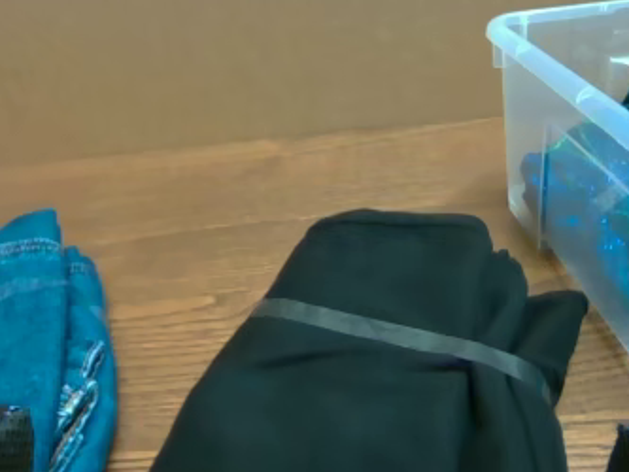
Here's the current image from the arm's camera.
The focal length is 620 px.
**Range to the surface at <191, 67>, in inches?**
approx. 23.0 inches

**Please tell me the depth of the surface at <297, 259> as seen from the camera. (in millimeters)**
approx. 362 millimeters

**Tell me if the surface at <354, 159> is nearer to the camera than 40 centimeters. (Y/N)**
N

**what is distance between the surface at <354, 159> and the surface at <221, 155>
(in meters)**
approx. 0.131 meters

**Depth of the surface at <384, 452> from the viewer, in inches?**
approx. 9.6 inches

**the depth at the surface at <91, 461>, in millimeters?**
approx. 275 millimeters

